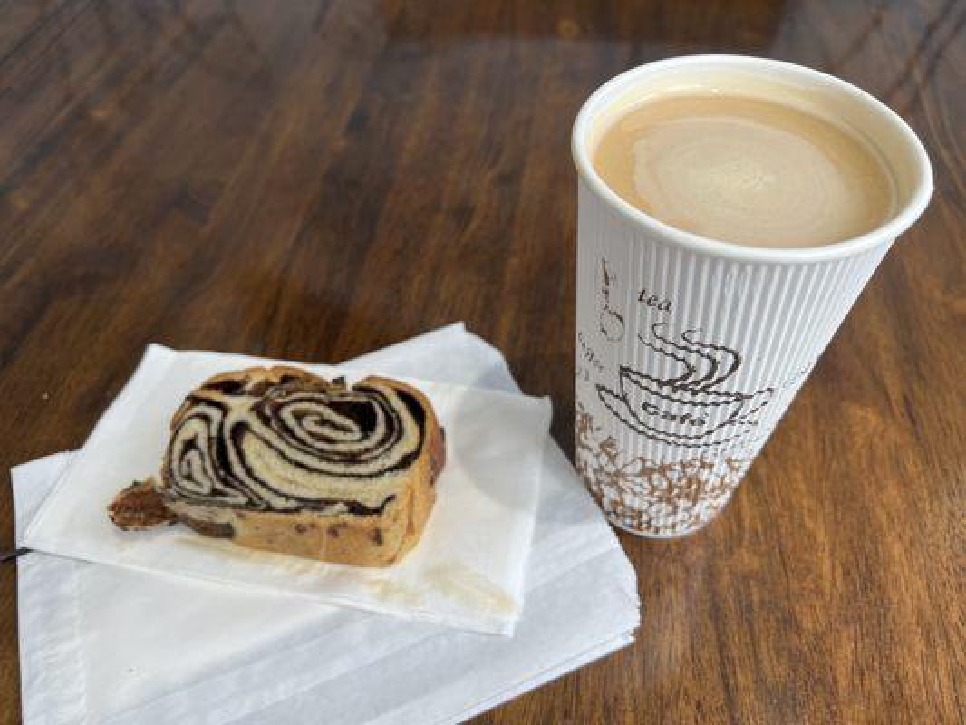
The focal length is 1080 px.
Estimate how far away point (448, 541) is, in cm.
34.7
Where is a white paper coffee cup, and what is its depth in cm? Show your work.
Location: (707, 310)
Endpoints: (620, 524), (801, 67)
Size in the image = √((801 − 620)² + (524 − 67)²) = 492 px
Physical size ≈ 13.3 cm
Depth = focal length × physical size / size in the image = 1080 × 13.3 / 492 = 29.2 cm
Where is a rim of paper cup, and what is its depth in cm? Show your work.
Location: (731, 247)
Endpoints: (571, 135), (930, 196)
Size in the image = √((930 − 571)² + (196 − 135)²) = 364 px
Physical size ≈ 8.9 cm
Depth = focal length × physical size / size in the image = 1080 × 8.9 / 364 = 26.4 cm
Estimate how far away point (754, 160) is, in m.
0.299
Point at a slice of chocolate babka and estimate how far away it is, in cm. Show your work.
Location: (301, 464)
Endpoints: (120, 493), (439, 468)
Size in the image = √((439 − 120)² + (493 − 468)²) = 320 px
Physical size ≈ 10.4 cm
Depth = focal length × physical size / size in the image = 1080 × 10.4 / 320 = 35.1 cm
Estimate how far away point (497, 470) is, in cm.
36.7
